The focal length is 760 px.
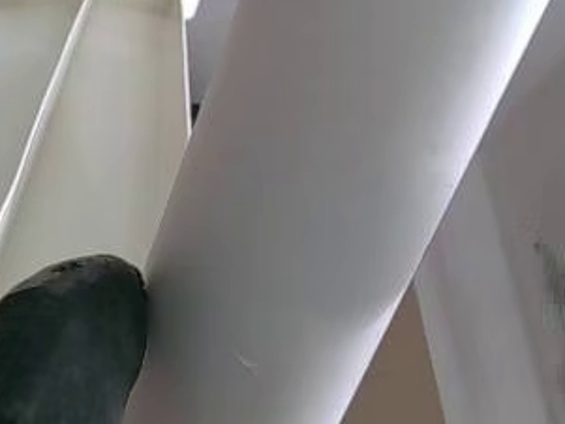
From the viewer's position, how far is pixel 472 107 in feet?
0.280

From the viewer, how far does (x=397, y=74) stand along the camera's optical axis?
0.080 m

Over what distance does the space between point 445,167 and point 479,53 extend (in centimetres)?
1.4

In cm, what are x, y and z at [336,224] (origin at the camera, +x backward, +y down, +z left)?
(-8.7, 0.1, -0.6)

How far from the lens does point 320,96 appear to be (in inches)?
3.20

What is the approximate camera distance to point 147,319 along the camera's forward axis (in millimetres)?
93

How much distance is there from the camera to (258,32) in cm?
8.5

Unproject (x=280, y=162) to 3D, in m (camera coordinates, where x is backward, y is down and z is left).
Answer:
(-0.085, -0.006, 0.000)

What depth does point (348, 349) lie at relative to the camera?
9.8 centimetres

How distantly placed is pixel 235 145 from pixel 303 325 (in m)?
0.024

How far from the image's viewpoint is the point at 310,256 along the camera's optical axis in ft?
0.290

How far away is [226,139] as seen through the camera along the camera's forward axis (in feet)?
0.293

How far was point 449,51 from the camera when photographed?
80 millimetres

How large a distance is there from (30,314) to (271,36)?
3.8 cm

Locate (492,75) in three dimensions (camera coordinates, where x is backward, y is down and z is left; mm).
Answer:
(-85, -15, -24)
